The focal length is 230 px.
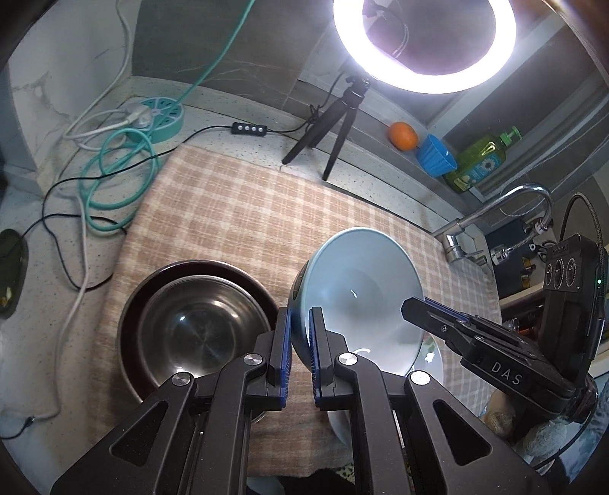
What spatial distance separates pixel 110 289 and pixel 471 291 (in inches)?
28.50

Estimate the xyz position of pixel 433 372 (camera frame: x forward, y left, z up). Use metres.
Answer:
(0.273, -0.197, -0.178)

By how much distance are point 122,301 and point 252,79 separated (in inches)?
16.46

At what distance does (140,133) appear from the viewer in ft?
0.78

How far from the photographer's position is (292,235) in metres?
0.32

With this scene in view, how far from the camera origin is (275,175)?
0.35m

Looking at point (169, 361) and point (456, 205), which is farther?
point (456, 205)

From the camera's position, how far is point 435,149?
1.461 feet

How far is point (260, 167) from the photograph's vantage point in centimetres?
34.4

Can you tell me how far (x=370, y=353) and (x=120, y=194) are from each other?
1.193 ft

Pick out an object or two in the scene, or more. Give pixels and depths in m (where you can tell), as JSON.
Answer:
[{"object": "dark bowl", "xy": [129, 316], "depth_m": 0.140}, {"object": "cloth", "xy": [244, 213], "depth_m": 0.298}, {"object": "blue bowl", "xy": [362, 289], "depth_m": 0.170}, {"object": "steel bowl", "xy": [198, 328]}, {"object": "tripod", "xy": [346, 132], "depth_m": 0.350}]

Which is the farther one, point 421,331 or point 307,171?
point 307,171

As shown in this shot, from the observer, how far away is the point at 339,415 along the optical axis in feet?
0.70

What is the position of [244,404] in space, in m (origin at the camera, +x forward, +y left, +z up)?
(0.058, 0.017, -0.046)

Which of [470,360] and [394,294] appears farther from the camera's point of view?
[394,294]

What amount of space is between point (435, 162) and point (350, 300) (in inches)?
19.23

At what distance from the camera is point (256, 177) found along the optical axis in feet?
1.09

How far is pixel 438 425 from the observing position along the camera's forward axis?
0.04 m
